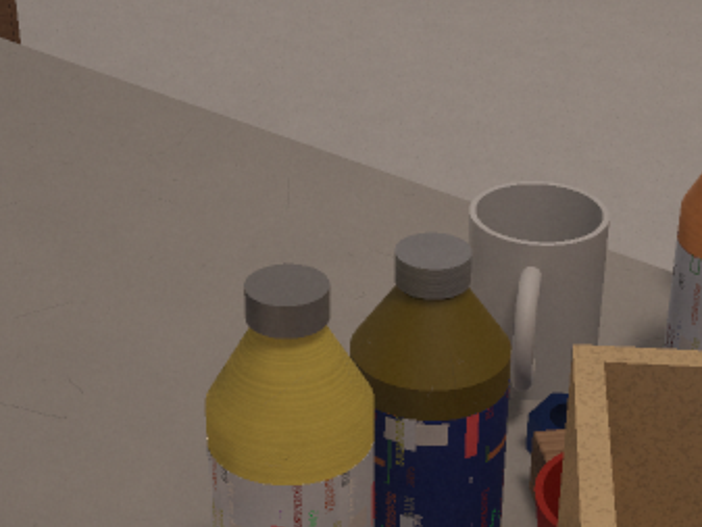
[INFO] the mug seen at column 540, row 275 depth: 73.1 cm
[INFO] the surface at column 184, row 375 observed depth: 79.2 cm
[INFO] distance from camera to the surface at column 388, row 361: 60.7 cm
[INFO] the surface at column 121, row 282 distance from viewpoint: 87.5 cm
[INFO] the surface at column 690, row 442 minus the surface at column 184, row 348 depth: -31.4 cm
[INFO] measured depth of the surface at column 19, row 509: 69.9 cm
